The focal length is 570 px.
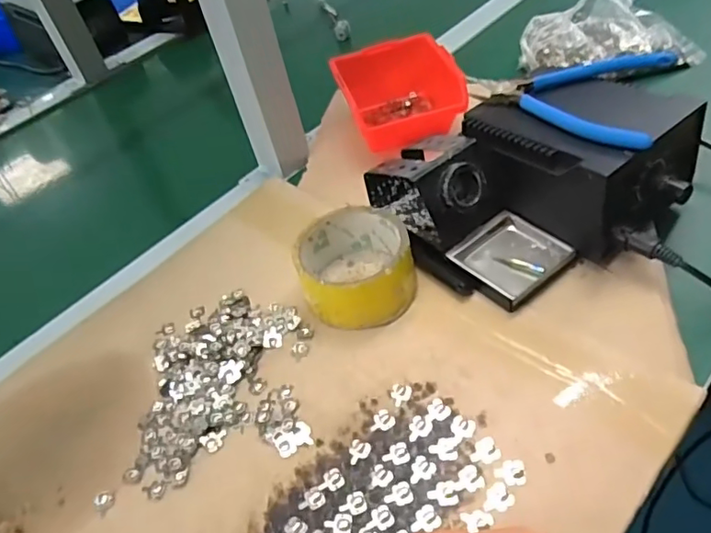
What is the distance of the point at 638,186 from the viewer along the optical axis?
40.7 cm

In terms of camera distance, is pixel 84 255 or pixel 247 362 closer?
pixel 247 362

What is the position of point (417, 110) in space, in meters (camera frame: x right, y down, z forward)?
(0.066, -0.166, 0.611)

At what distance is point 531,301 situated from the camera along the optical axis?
1.373ft

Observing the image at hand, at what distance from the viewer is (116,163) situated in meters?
0.929

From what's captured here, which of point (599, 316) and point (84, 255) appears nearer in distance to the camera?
point (599, 316)

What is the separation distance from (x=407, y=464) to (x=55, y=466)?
238 mm

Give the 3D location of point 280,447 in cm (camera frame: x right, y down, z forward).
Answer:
(-4.8, 11.7, 37.0)

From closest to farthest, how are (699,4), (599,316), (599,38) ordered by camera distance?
(599,316) < (599,38) < (699,4)

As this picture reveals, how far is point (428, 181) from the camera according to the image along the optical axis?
0.428 m

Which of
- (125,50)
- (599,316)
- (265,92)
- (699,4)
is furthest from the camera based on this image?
(699,4)

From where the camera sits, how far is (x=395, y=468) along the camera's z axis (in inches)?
13.82

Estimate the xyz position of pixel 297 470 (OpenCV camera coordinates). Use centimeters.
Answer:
(-3.7, 12.8, 36.0)

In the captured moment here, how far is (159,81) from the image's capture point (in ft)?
3.194

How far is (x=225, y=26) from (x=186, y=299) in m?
0.229

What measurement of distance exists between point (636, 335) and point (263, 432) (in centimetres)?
25.5

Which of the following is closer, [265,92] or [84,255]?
[265,92]

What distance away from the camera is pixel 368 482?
1.141ft

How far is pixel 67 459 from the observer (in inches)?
15.32

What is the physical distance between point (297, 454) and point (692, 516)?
0.916 m

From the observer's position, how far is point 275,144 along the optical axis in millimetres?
550

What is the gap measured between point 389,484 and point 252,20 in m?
0.379

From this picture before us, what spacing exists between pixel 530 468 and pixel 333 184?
317 mm
